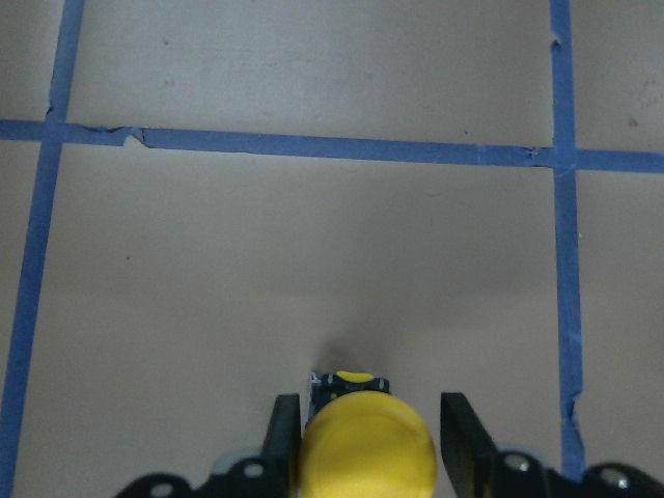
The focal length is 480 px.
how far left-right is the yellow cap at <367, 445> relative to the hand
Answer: Left by 0.2 cm.
